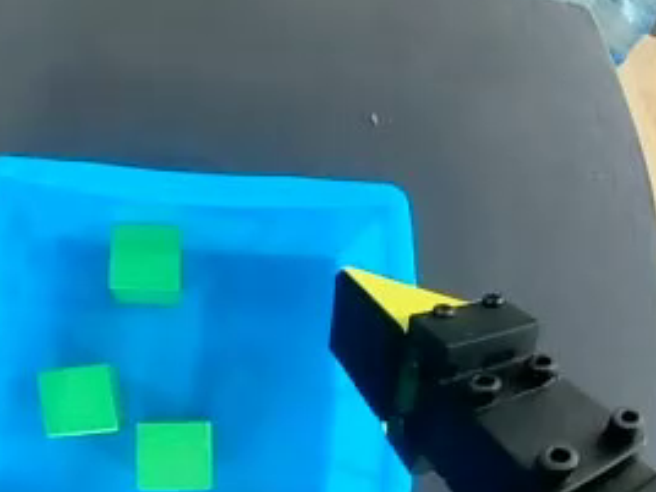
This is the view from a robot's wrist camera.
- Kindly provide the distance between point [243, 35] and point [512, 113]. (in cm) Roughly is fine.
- 18 cm.
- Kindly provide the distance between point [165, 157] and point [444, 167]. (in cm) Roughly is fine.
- 16 cm.
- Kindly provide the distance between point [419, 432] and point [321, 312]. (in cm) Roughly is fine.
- 16 cm.
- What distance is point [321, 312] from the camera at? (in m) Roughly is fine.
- 0.25 m.
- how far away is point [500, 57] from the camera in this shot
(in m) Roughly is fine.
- 0.33 m.
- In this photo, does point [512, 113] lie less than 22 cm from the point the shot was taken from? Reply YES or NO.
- NO.
